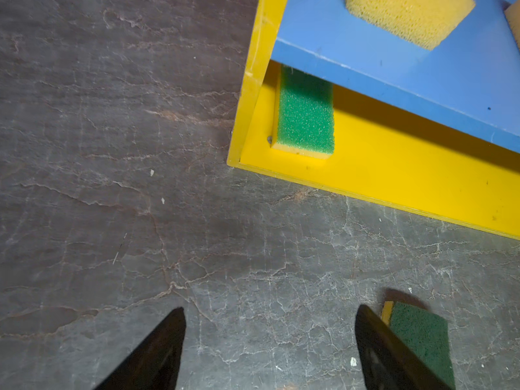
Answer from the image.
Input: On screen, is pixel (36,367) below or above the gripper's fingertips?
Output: In the image, pixel (36,367) is below the gripper's fingertips.
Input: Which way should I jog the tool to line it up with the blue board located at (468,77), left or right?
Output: Easy: right.
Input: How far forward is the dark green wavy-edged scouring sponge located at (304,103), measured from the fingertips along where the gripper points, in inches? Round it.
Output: 8 inches forward.
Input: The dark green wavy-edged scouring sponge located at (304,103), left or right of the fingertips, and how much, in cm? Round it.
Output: Estimate: 4 centimeters right.
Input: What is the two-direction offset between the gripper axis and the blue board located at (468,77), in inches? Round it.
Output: It's 5 inches right and 3 inches up.
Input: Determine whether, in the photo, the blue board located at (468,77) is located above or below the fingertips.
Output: In the photo, the blue board located at (468,77) is above the fingertips.
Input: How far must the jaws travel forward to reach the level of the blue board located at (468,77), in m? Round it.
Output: Around 0.11 meters forward.
